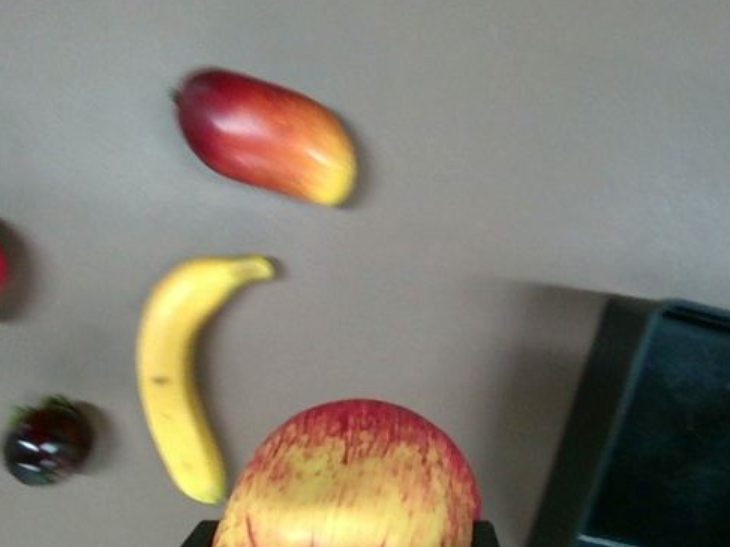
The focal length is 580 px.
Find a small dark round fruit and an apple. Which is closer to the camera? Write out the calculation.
Small dark round fruit: pixel (45, 441), depth: about 41.2 cm
Apple: pixel (345, 504), depth: about 12.7 cm
Depths: 12.7 < 41.2
Closer to the camera: apple
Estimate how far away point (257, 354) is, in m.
0.43
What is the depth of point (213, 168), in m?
0.37
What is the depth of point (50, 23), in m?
0.39
